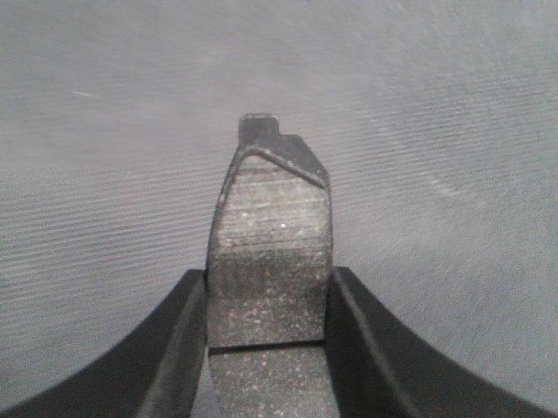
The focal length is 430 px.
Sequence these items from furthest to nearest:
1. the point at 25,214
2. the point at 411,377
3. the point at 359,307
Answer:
the point at 25,214 > the point at 359,307 > the point at 411,377

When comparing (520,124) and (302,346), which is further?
(520,124)

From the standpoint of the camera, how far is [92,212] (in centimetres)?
19.3

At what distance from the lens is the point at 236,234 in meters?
0.110

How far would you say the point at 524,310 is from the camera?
22.5 centimetres

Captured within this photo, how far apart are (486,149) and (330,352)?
6.60 inches

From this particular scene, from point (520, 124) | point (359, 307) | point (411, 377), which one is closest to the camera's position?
point (411, 377)

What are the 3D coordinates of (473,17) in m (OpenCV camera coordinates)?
(0.109, -0.093, 0.231)

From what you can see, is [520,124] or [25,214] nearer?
[25,214]

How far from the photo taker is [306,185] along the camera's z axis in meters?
0.113

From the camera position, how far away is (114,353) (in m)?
0.078

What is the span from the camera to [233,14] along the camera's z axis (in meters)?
0.209

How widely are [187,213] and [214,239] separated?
93 millimetres

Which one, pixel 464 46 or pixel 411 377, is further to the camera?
pixel 464 46

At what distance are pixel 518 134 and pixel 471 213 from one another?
0.169 ft

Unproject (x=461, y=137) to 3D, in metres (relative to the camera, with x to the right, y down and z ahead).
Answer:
(0.100, -0.028, 0.225)

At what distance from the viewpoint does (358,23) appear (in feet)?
0.721

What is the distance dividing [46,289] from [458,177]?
0.203 m

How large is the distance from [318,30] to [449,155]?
0.092 metres

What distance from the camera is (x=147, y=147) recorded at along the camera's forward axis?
7.82 inches

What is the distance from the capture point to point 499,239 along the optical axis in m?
0.225

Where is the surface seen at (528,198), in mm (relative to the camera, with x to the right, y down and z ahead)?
(138, 4, 229)

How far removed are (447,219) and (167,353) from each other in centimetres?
18.1
